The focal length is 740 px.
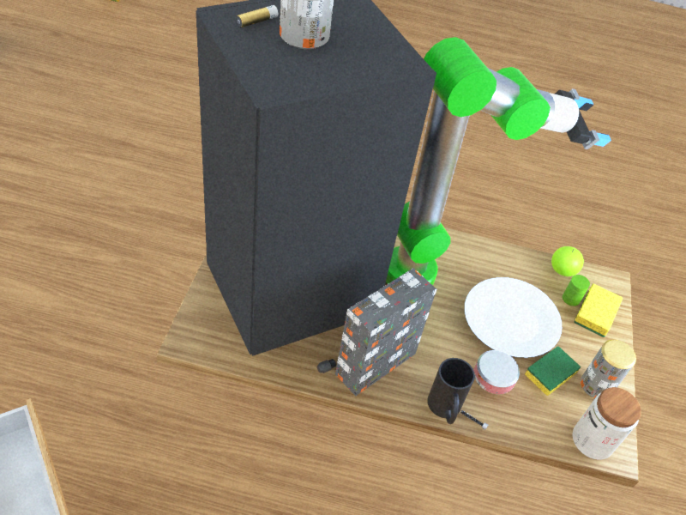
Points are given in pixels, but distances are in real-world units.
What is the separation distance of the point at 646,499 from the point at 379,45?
1.696 metres

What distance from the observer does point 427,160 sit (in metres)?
1.339

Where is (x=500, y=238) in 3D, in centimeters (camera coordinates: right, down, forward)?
(60.0, -7.4, 281.2)

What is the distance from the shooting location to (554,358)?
148.9 cm

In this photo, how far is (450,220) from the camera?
9.338 feet

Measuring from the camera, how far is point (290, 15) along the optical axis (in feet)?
3.467

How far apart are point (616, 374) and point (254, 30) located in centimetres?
90.4

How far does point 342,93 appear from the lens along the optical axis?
40.82 inches

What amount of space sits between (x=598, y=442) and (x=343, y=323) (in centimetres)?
53.1

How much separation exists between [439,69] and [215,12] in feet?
1.203

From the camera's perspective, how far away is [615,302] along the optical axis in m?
1.598

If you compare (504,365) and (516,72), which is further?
(504,365)

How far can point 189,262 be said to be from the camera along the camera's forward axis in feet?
8.423

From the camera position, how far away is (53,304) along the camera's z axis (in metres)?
2.390

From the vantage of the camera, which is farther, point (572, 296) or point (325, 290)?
point (572, 296)

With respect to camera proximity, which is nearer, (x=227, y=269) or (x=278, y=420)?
(x=227, y=269)

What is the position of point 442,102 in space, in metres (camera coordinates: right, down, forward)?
(0.166, -0.260, 1.239)
